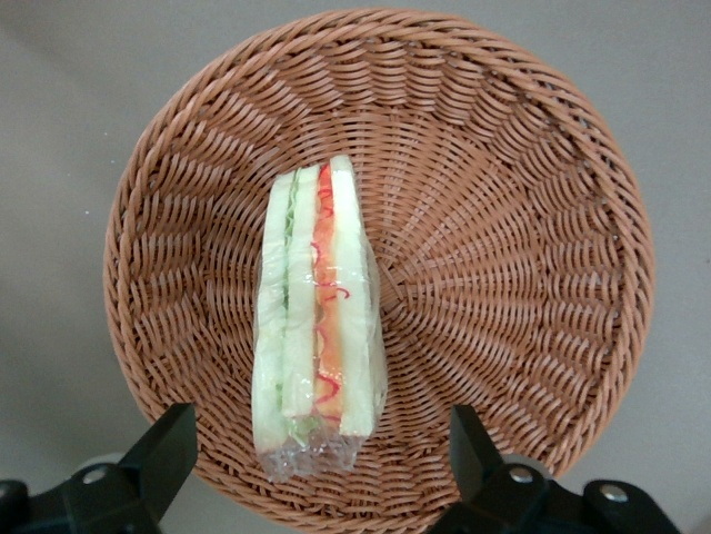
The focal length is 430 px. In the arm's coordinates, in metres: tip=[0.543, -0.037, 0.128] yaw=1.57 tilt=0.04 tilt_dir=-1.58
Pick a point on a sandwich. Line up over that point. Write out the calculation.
Sandwich: at (317, 323)
Going straight down, the gripper lands at: (327, 406)
Gap right in the image ≈ -0.006 m
Gap up in the image ≈ 0.028 m
Image right, in the arm's axes = (cos(yaw), sin(yaw)) = (cos(1.57), sin(1.57)) = (0.001, 1.000)
Image up, in the arm's axes = (-sin(yaw), cos(yaw)) = (-1.000, 0.001)
Move = gap right × image right + gap up × image up = -0.006 × (0.001, 1.000) + 0.028 × (-1.000, 0.001) = (-0.028, -0.006) m
Goal = tip + move = (0.543, -0.037) + (-0.028, -0.006) = (0.515, -0.043) m
Distance to move = √((-0.028)² + (-0.006)²) = 0.029 m
Lined up before the move (within 0.02 m)? 0.029 ≥ 0.02, so no
